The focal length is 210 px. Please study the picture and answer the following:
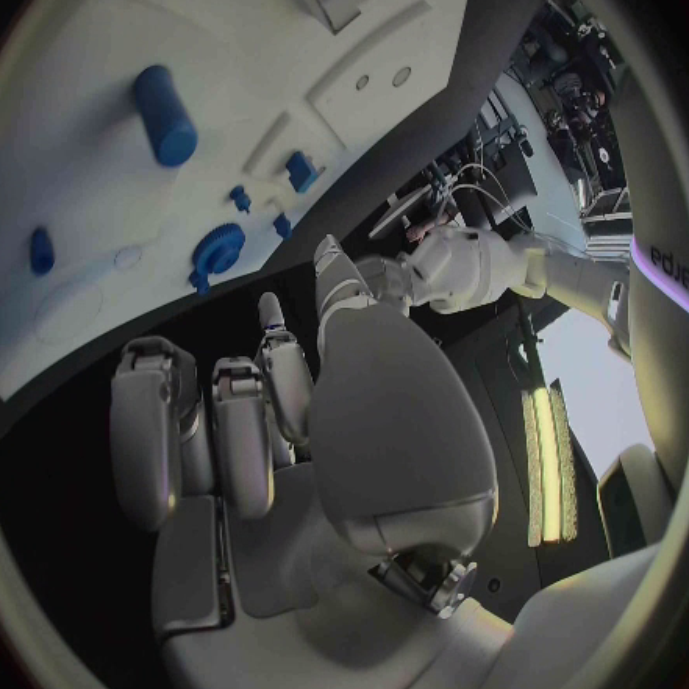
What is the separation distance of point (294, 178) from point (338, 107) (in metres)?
0.062

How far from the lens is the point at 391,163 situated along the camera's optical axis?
34.3 centimetres

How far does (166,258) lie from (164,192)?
0.074 metres

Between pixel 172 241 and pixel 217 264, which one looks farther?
pixel 217 264

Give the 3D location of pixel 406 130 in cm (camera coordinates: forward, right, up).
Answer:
(25.3, 10.1, 26.2)

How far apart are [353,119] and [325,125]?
3.3cm

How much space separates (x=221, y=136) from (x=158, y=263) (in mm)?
108

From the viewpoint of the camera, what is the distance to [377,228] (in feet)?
5.316

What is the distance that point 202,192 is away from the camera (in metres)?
0.118

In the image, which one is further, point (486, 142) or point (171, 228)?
point (486, 142)

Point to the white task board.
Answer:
(103, 258)

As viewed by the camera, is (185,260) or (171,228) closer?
(171,228)

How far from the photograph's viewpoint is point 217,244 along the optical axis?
6.83 inches

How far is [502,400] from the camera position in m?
1.724

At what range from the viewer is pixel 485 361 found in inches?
90.53

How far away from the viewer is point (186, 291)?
212 mm

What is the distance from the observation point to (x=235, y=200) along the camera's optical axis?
147 millimetres

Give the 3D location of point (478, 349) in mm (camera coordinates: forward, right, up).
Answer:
(2543, 1821, -60)
